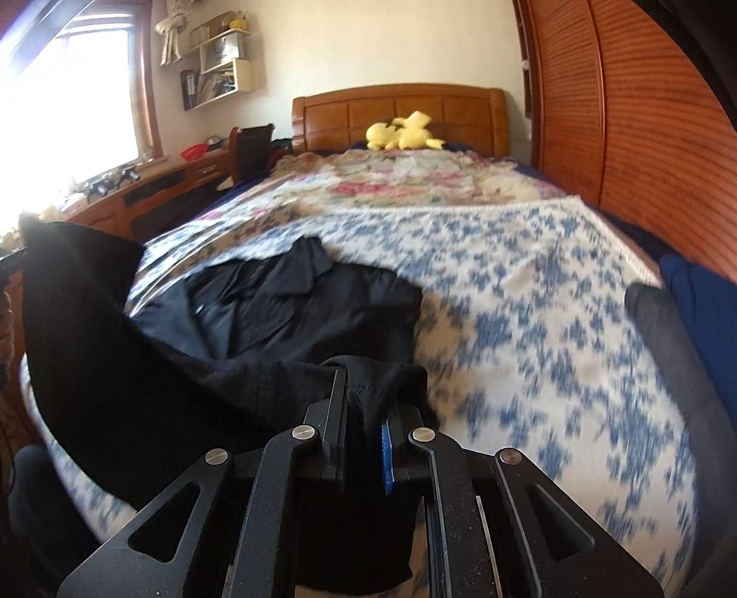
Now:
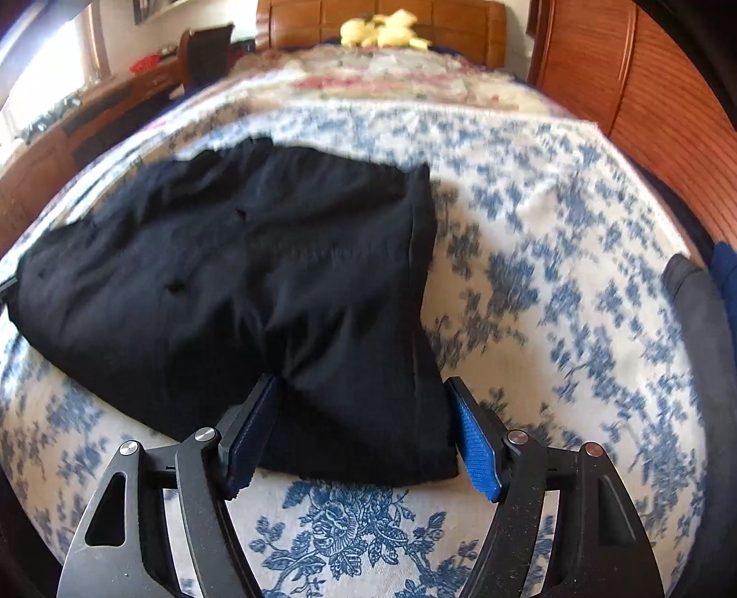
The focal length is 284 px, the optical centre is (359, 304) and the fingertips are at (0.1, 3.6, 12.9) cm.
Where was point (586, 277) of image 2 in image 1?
[553, 319]
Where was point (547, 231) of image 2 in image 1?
[523, 293]
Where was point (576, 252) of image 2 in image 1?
[547, 304]
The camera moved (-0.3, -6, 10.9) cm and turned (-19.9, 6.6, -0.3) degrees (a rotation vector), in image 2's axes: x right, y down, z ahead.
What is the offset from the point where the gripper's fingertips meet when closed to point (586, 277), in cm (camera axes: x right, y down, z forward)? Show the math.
Same point in image 1: (553, 319)
Lens distortion: too large to triangulate
Depth by eye ~ 19.9 cm
Right of the camera ~ 20.9 cm
Down from the camera ~ -2.5 cm
From the fingertips = (right, down, depth) - fingertips = (20.9, -2.5, 19.9) - (0.1, 3.6, 12.9) = (20.8, -6.1, 7.0) cm
Between the fingers? no
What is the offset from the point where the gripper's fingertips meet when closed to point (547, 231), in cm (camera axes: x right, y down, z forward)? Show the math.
Same point in image 1: (523, 293)
Lens distortion: too large to triangulate
Depth by eye ~ 23.3 cm
Right of the camera ~ 18.8 cm
Down from the camera ~ -7.3 cm
From the fingertips = (right, down, depth) - fingertips = (18.8, -7.3, 23.3) - (0.1, 3.6, 12.9) = (18.7, -10.9, 10.4) cm
Between the fingers? no
